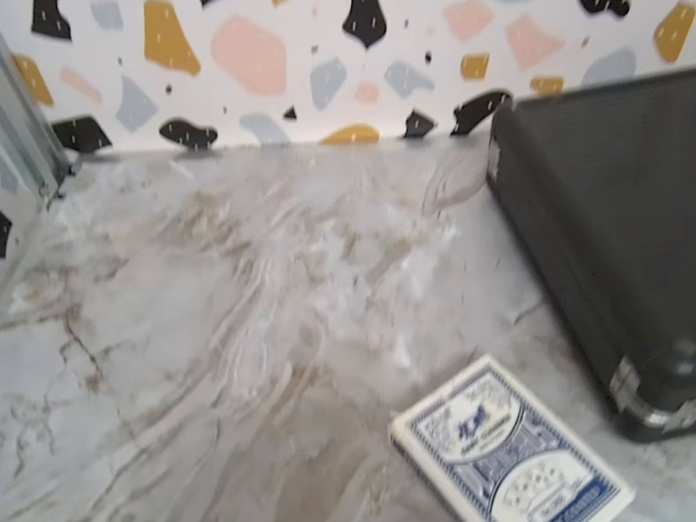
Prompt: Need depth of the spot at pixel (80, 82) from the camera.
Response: ~444 mm

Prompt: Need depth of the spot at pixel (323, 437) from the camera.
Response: ~262 mm

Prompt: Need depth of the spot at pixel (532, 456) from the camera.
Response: ~225 mm

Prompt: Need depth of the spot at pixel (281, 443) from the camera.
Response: ~262 mm

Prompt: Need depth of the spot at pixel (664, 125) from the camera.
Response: ~305 mm

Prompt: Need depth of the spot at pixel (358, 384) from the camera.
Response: ~282 mm

